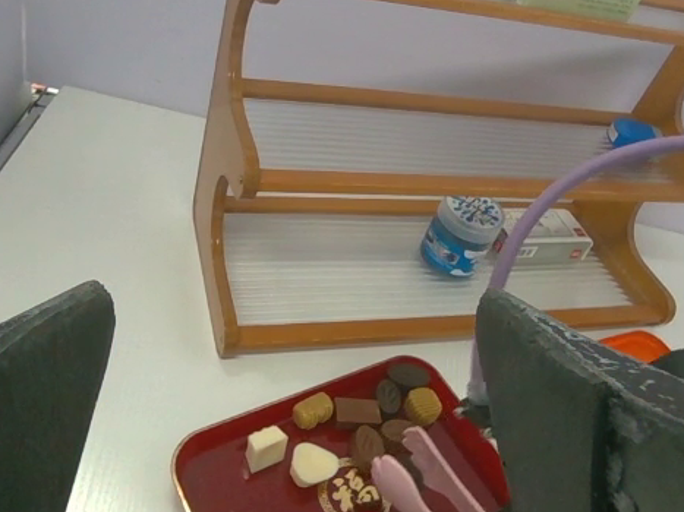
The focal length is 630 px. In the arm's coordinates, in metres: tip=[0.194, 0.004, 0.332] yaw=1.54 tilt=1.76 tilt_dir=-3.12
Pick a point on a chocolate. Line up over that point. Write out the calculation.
Chocolate: pixel (385, 392)
Going straight down, the gripper lands: below the picture
Offset right in the picture ≈ 0.145 m
Offset up in the picture ≈ 0.208 m
Picture right, in the arm's axes = (cos(yaw), sin(yaw)) = (cos(1.54), sin(1.54)) = (0.031, 1.000)
Picture up, in the arm's axes = (-sin(yaw), cos(yaw)) = (-1.000, 0.031)
Move = offset right × picture right + offset up × picture up = 0.145 × (0.031, 1.000) + 0.208 × (-1.000, 0.031) = (-0.204, 0.151) m
Goal = tip + move = (0.194, 0.004) + (-0.204, 0.151) = (-0.010, 0.155) m
Distance to move = √((-0.204)² + 0.151²) = 0.254 m
Lined up before moving (within 0.02 m)? 0.254 ≥ 0.02, so no
